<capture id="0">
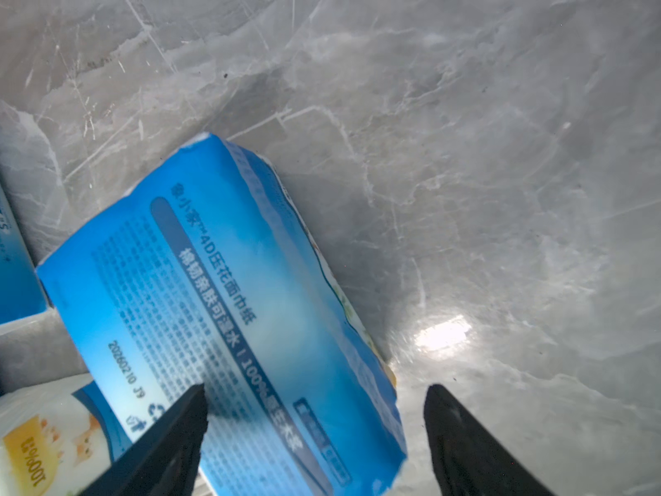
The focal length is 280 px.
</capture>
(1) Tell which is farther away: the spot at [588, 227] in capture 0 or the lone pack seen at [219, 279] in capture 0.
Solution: The spot at [588, 227] in capture 0
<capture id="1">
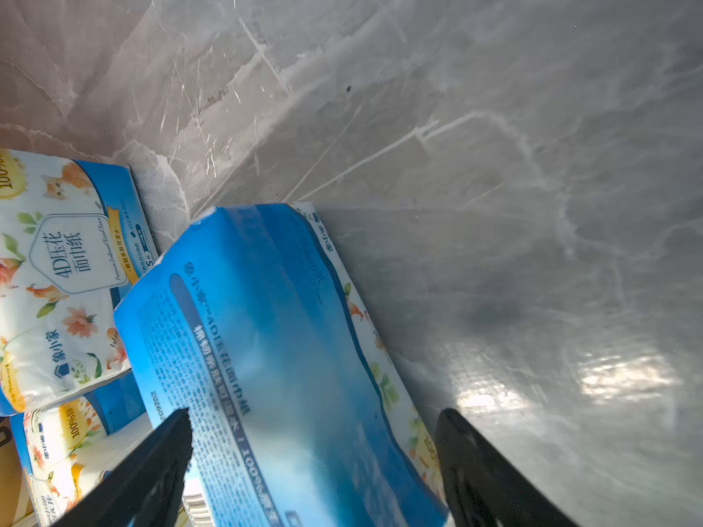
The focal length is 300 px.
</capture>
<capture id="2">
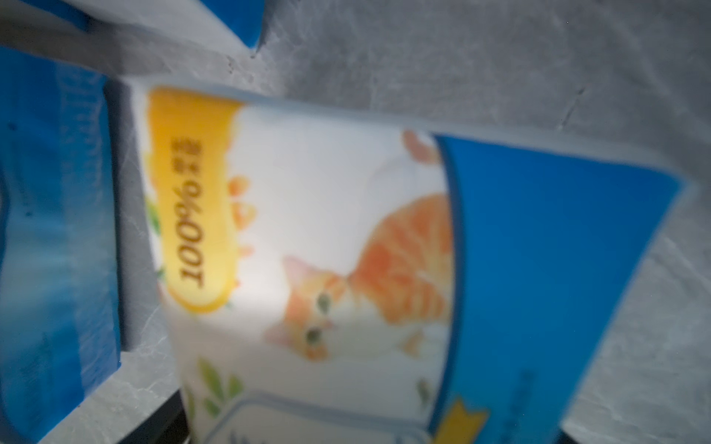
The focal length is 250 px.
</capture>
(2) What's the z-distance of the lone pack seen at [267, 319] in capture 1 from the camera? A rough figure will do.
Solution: 94 mm
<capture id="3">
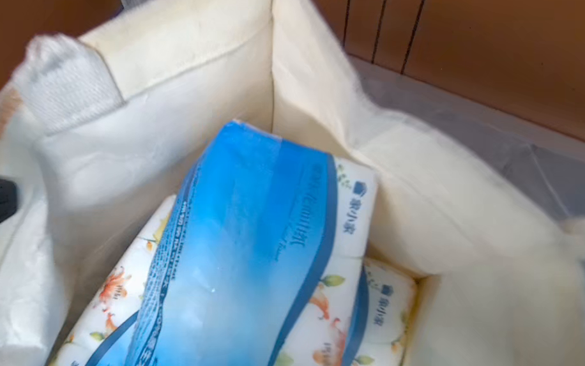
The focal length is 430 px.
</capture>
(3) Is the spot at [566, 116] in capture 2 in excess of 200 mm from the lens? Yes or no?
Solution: No
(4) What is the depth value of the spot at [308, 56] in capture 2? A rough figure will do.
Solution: 92 mm
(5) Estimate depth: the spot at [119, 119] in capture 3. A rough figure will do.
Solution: 194 mm
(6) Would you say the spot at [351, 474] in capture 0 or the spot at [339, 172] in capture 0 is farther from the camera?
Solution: The spot at [339, 172] in capture 0
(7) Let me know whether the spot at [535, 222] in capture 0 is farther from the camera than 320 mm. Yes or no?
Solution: No
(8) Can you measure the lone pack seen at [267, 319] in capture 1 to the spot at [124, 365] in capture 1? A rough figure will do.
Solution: 136 mm
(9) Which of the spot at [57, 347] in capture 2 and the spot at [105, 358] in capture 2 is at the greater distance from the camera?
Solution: The spot at [105, 358] in capture 2
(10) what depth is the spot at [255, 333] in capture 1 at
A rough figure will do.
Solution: 92 mm
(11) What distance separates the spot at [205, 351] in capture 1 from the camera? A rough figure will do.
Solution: 97 mm
